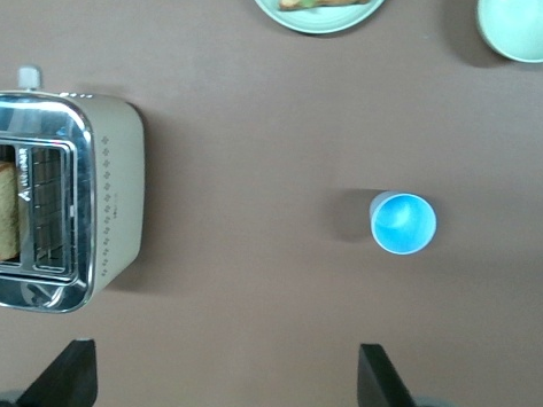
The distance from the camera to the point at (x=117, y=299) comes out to 692 millimeters.
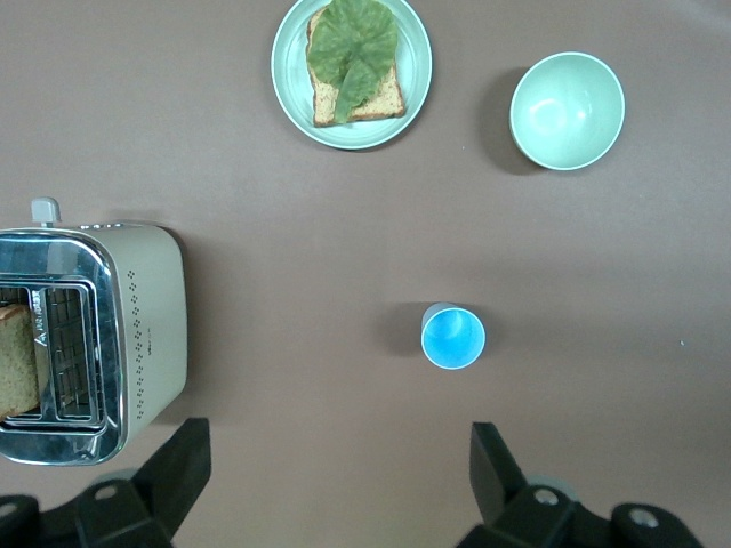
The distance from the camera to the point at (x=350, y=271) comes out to 609 millimeters.
